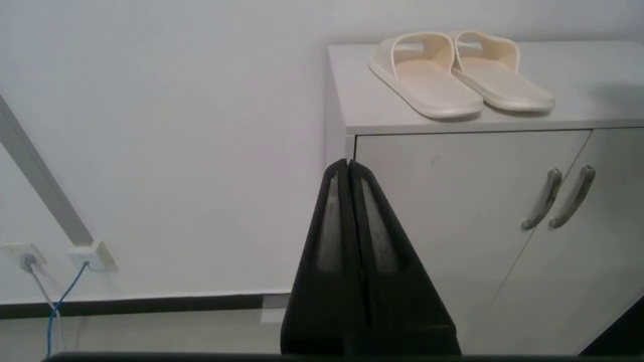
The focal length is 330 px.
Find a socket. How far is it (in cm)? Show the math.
Position in the image: (93, 254)
Edges: (75, 264), (109, 253)
Span in the image = sqrt((109 - 75)^2 + (264 - 253)^2) = 36 px
Actual span: about 8.9 cm
Distance from the camera = focal length * actual span / span in the image = 330 * 8.9 / 36 = 81.6 cm
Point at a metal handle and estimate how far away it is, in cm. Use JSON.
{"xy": [555, 176], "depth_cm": 40.5}
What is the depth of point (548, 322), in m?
0.67
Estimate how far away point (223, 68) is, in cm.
61.2
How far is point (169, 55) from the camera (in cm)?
59.4
